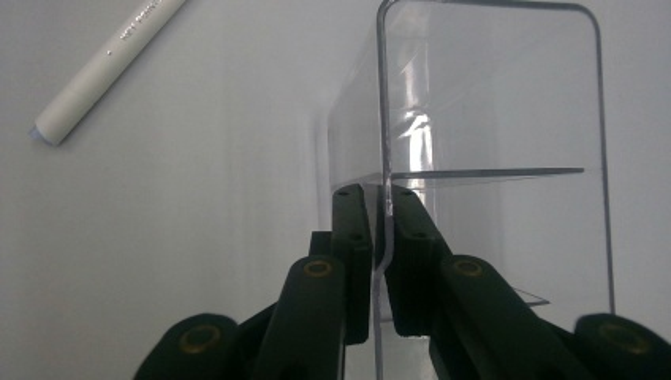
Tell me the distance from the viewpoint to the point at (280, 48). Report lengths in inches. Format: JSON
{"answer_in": 7.6}

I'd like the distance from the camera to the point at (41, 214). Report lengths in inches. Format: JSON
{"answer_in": 6.6}

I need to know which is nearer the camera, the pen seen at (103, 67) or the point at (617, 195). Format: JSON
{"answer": "pen seen at (103, 67)"}

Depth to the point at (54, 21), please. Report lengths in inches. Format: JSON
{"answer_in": 6.8}

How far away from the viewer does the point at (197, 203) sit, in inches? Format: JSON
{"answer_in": 7.1}

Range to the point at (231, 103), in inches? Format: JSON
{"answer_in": 7.3}

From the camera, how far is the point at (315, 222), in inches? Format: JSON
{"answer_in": 7.5}

